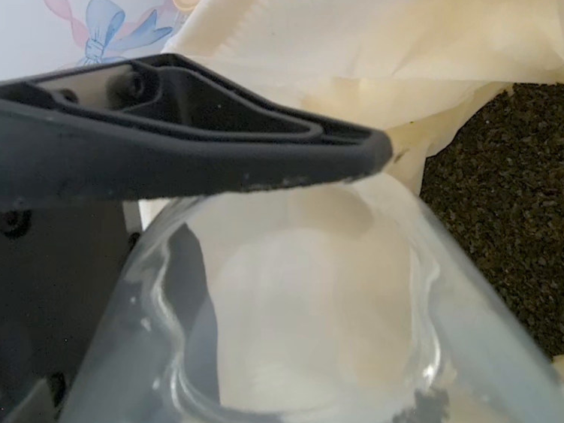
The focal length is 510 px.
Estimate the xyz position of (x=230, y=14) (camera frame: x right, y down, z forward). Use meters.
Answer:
(-0.027, -0.095, 0.250)

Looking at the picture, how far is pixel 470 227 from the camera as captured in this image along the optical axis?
42.5 centimetres

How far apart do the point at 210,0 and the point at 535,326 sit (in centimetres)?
32.0

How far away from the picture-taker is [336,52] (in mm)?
294

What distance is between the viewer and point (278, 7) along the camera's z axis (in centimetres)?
25.7

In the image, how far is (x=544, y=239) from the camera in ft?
1.271

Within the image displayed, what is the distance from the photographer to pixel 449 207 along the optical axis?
440 millimetres

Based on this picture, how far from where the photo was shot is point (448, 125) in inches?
16.58

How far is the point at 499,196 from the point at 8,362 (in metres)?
0.381

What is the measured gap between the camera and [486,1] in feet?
1.016

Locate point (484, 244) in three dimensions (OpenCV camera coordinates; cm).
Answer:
(16.5, 2.3, 41.5)

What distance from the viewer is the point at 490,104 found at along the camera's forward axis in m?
0.430

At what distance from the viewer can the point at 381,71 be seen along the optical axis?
321 millimetres

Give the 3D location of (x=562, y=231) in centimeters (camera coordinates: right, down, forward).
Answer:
(21.2, 1.2, 38.1)
